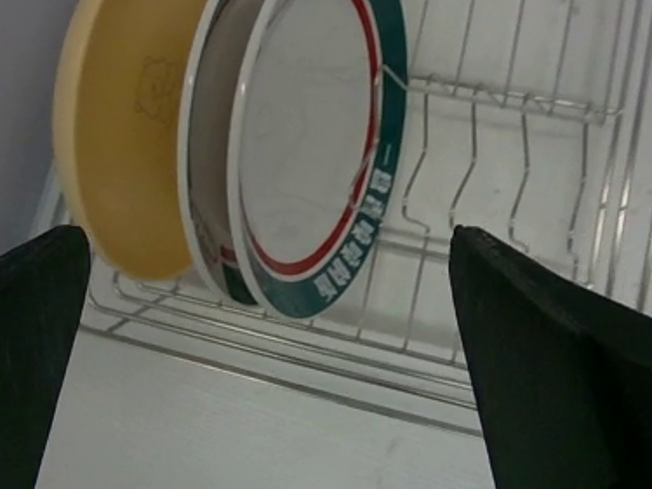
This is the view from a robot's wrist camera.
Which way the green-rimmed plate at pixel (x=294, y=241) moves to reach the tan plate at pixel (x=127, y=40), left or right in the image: left.
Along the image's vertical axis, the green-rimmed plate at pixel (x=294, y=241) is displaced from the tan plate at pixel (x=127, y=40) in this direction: down.
